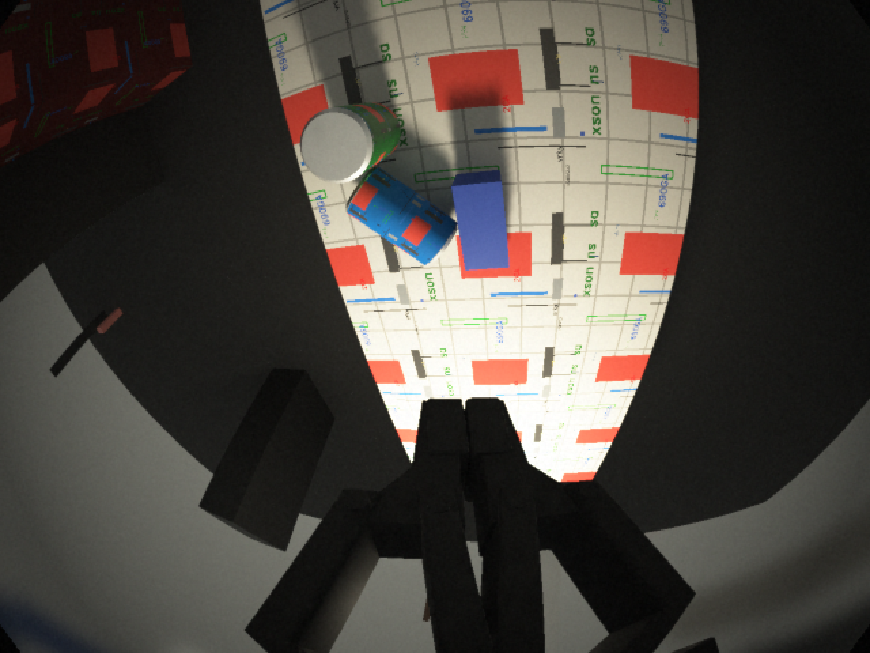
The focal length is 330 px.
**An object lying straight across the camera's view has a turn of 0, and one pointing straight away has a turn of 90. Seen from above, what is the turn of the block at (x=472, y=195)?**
About 79°.

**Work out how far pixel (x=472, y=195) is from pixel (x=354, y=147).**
About 0.131 m.

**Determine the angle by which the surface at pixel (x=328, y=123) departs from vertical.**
About 90°.

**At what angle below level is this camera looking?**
About 49°.

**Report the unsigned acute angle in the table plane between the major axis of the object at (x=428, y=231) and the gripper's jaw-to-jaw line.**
About 34°.

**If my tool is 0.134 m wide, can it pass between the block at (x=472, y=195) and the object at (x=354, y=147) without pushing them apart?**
No.

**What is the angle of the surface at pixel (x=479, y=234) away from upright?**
About 90°.

